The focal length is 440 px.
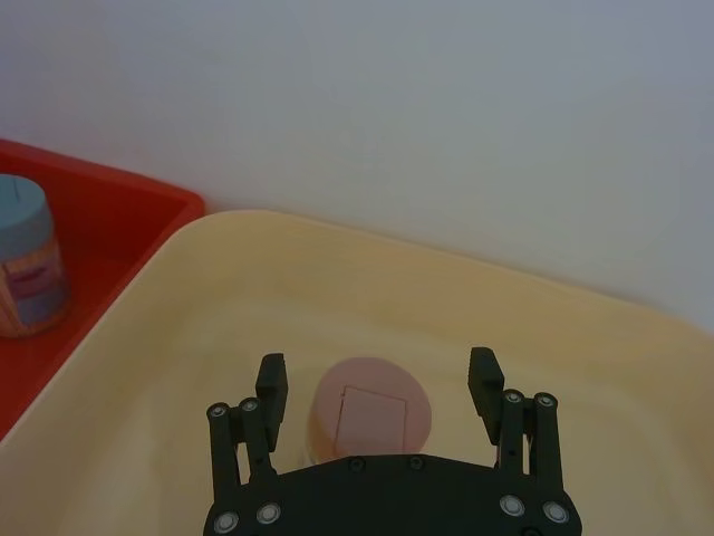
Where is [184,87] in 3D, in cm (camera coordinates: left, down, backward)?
(9.7, -10.1, -24.3)

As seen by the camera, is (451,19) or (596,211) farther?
(596,211)

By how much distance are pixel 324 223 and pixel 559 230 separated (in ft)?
0.457

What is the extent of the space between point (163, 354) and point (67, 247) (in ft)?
0.415

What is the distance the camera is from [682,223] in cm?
24.2

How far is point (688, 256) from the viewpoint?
0.257 meters

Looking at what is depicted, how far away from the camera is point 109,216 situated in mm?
284

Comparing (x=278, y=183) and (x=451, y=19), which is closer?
(x=451, y=19)

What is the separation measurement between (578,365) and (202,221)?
261 millimetres

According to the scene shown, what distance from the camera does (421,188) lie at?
25.6cm

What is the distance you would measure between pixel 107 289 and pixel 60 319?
33 millimetres

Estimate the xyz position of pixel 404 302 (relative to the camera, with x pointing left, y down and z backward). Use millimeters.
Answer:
(-30, 22, -287)

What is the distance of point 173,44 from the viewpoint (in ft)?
0.750

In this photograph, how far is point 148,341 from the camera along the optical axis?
22.3cm

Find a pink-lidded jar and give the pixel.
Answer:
(368, 415)

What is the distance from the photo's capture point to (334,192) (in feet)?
0.882

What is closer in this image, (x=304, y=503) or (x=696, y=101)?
(x=304, y=503)

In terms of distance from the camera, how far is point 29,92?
264mm
